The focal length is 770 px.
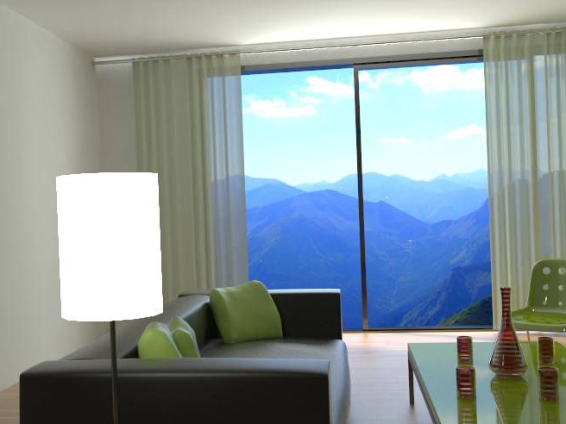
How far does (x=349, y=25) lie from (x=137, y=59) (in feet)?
6.54

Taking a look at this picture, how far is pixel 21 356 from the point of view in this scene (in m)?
5.28

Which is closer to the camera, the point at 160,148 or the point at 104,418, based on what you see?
the point at 104,418

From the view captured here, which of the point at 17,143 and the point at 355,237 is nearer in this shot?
the point at 17,143

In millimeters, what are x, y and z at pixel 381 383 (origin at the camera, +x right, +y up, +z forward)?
(629, -1096, 4939)

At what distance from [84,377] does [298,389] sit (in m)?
0.69

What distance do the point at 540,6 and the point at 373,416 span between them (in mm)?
3649

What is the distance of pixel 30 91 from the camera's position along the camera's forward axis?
562cm

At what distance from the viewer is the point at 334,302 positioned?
4657 mm

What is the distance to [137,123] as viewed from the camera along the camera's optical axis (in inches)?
277

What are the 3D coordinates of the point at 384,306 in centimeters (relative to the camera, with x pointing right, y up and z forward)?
(171, -160, 1311)

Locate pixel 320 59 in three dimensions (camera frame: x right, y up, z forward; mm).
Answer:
(336, 1380, 6990)

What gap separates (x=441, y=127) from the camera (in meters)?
12.9

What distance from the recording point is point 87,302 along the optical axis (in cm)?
202

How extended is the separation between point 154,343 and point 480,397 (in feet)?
4.41

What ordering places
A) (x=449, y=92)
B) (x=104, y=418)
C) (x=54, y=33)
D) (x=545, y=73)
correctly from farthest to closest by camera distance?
(x=449, y=92) → (x=545, y=73) → (x=54, y=33) → (x=104, y=418)

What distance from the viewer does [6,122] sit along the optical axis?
204 inches

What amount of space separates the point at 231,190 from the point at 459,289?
277 inches

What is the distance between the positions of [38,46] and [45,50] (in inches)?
5.4

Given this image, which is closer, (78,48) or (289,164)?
(78,48)

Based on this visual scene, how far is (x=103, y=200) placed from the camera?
2.01 meters

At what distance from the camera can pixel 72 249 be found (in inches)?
80.2

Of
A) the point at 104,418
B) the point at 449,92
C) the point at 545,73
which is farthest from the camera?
the point at 449,92
